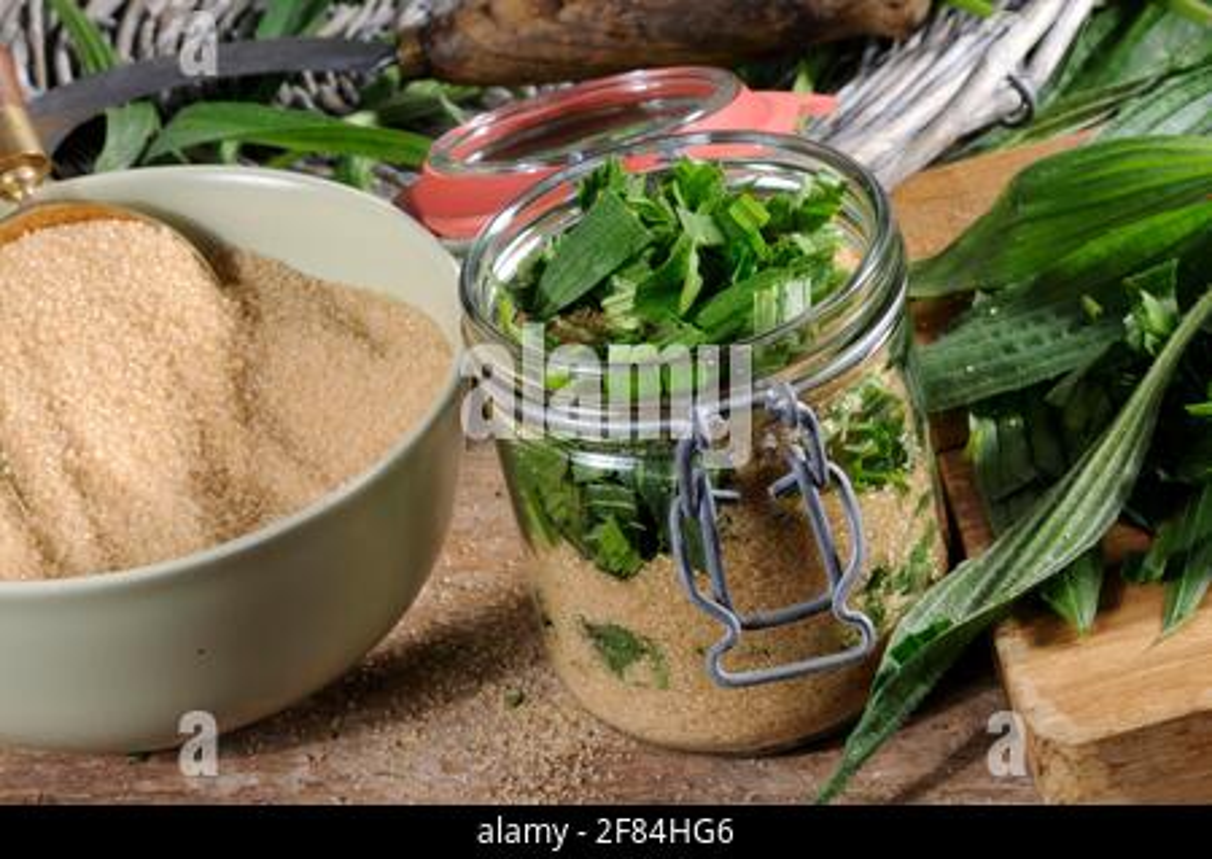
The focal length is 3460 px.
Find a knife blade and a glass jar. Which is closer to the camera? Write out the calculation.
Knife blade: pixel (176, 76), depth ≈ 98.6 cm
Glass jar: pixel (720, 483), depth ≈ 71.6 cm
Compare the depths: 71.6 < 98.6
Answer: glass jar
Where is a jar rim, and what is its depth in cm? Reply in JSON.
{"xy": [685, 149], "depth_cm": 79.3}
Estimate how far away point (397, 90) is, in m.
1.011
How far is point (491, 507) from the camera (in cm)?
85.3
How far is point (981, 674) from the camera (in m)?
0.773
